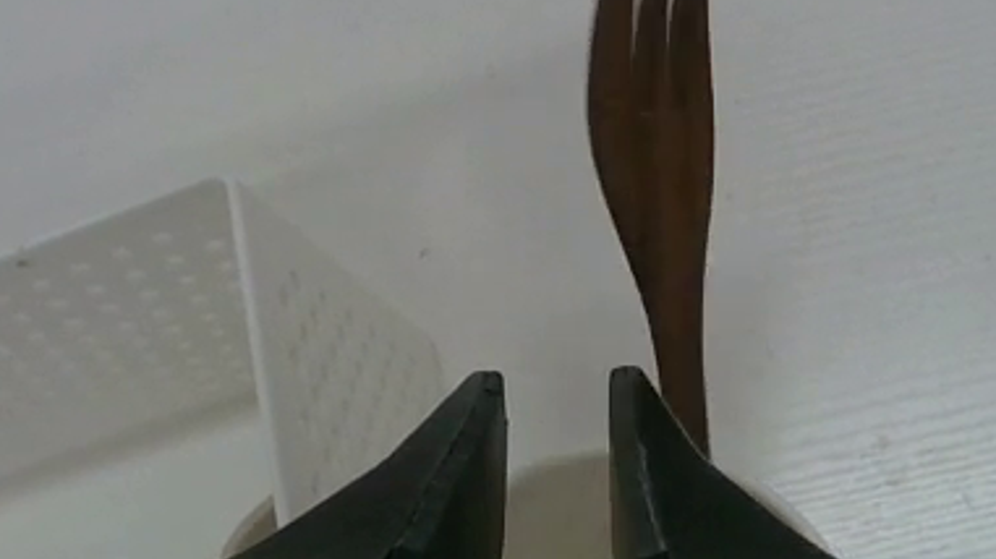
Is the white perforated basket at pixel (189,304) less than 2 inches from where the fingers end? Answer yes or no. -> No.
